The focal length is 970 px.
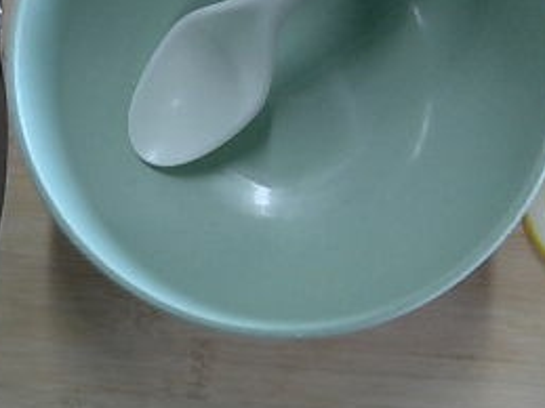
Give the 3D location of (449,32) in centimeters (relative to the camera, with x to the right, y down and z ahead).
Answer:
(4.8, -4.7, 26.9)

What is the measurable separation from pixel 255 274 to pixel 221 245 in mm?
16

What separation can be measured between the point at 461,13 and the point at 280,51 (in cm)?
5.3

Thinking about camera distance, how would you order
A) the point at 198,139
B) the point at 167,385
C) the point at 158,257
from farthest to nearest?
the point at 167,385
the point at 198,139
the point at 158,257

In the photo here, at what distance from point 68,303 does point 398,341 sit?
104mm

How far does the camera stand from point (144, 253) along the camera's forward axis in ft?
0.831

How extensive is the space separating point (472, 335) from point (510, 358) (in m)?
0.014

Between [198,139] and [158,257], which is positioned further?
[198,139]

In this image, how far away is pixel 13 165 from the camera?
11.98 inches

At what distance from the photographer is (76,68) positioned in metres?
0.263

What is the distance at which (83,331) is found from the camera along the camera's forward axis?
302mm

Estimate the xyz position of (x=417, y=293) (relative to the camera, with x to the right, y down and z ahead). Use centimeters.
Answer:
(3.4, 2.1, 22.9)

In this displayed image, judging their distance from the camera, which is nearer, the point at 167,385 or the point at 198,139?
the point at 198,139

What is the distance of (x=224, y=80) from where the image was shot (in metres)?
0.271

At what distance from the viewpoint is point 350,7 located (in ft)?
0.927

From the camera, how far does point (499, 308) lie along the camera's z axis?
0.307m

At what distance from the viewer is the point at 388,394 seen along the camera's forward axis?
305mm

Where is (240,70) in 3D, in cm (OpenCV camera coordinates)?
(-0.9, -3.7, 26.8)

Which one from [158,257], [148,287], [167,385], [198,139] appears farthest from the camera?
[167,385]

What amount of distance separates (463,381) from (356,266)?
0.073 metres

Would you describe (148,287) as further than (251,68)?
No

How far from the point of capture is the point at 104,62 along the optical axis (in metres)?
0.271
